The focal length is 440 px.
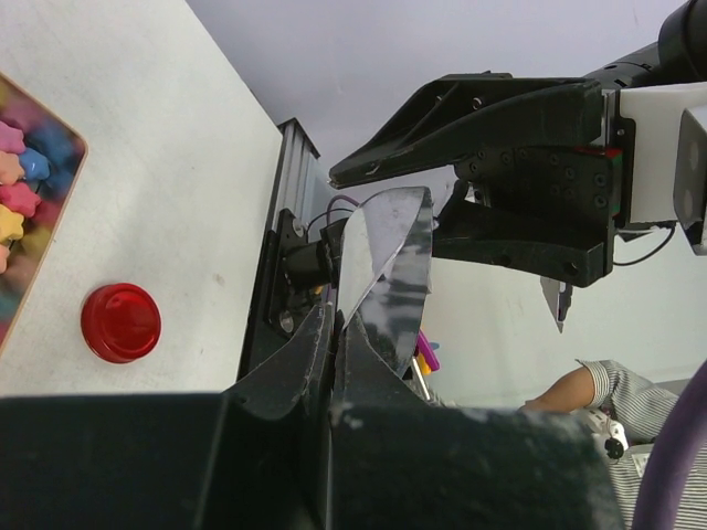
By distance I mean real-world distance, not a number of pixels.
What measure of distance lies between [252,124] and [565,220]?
52.8 centimetres

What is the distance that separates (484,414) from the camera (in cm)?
3.2

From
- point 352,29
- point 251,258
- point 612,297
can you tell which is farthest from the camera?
point 612,297

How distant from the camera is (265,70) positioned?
686 millimetres

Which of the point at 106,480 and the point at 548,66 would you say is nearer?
the point at 106,480

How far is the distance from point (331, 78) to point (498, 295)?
2082mm

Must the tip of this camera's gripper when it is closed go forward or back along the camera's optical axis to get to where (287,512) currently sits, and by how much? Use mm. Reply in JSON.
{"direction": "back", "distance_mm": 86}

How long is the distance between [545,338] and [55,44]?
96.03 inches

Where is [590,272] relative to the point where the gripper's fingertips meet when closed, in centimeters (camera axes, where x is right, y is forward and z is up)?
(11.3, 4.5, 1.6)

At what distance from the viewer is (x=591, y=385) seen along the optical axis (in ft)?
3.255

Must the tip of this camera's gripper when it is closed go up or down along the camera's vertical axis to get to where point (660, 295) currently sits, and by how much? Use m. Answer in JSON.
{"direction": "down", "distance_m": 0.100}

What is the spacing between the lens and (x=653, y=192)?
7.14 inches

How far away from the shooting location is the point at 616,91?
0.172m

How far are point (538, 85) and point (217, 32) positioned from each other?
1.942 ft

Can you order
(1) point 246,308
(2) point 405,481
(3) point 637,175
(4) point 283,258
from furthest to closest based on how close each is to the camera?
(4) point 283,258 → (1) point 246,308 → (3) point 637,175 → (2) point 405,481

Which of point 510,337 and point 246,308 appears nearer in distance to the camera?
point 246,308

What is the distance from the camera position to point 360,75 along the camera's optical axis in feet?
2.294

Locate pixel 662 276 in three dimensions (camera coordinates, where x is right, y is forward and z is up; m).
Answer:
(1.436, 1.982, -0.031)

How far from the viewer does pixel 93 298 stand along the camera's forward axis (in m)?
0.325

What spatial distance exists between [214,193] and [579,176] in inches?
16.38

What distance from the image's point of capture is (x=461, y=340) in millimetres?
2509

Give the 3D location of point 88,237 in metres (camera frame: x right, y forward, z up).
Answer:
(-0.209, 0.342, 0.025)

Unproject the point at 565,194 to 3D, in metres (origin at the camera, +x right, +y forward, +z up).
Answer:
(0.098, 0.198, 0.034)

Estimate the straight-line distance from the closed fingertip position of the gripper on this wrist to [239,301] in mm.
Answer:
373

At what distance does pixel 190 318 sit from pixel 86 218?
0.429 feet

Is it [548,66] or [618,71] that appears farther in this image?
[548,66]

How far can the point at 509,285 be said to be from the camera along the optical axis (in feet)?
8.247
